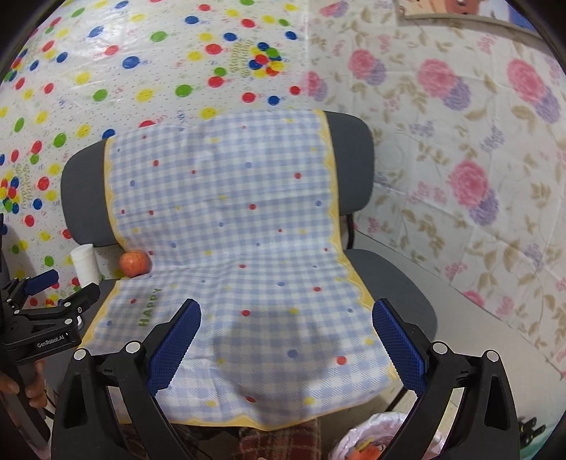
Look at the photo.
Tell me the distance from the viewpoint to the grey office chair at pixel 354,156. (in millimetres)
Answer: About 503 millimeters.
The surface at 101,280 — depth? (in millimetres)
Answer: About 432 millimeters.
depth from camera for the blue checked cloth at pixel 226,219
(in millimetres)
Answer: About 513 millimeters.
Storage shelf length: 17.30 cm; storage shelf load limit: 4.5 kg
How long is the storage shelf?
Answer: 17.30 cm
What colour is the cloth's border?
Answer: Yellow
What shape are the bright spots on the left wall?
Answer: The bright spots are round.
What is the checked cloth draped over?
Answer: Grey chairs
